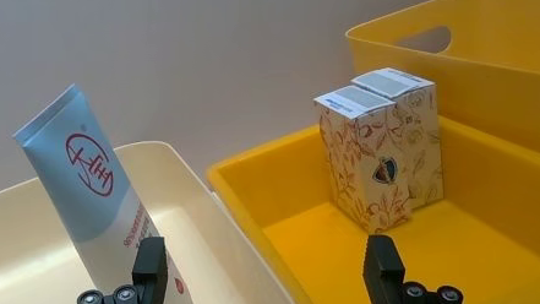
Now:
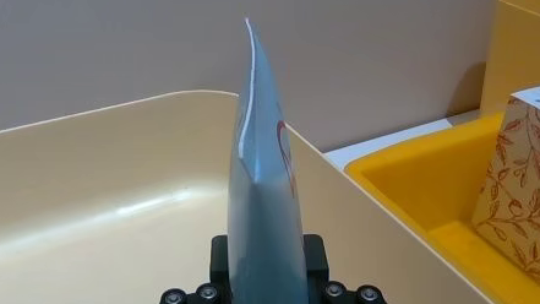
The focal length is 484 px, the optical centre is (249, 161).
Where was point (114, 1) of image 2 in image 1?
[62, 92]
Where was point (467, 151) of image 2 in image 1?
[305, 146]
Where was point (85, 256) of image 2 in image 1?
[66, 265]
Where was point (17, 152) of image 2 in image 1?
[15, 199]
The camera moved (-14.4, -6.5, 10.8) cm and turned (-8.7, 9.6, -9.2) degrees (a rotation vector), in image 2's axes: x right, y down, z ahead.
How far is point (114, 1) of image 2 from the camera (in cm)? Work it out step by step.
In image 1: (62, 92)
Lens distortion: small
With the camera's turn undone = (62, 92) rotated by (8.7, -9.6, 9.2) degrees = (-27, -35)
Shift in x = -27 - 114 = -141 px
Pixels from centre = -27 - 249 = -276 px
Depth = (focal length * move right - pixels from centre * move ahead) / shift = (484 * (-14.4) - (-276) * 10.8) / (-141) = (-6969.6 - (-2980.8)) / (-141) = -3988.8 / (-141) = 28.3 cm
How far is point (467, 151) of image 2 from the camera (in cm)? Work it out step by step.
In image 1: (305, 146)
Lens distortion: small
With the camera's turn undone = (305, 146) rotated by (8.7, -9.6, 9.2) degrees = (232, 75)
Shift in x = 232 - 467 = -235 px
Pixels from centre = 232 - 249 = -17 px
Depth = (focal length * move right - pixels from centre * move ahead) / shift = (484 * (-14.4) - (-17) * 10.8) / (-235) = (-6969.6 - (-183.6)) / (-235) = -6786 / (-235) = 28.9 cm
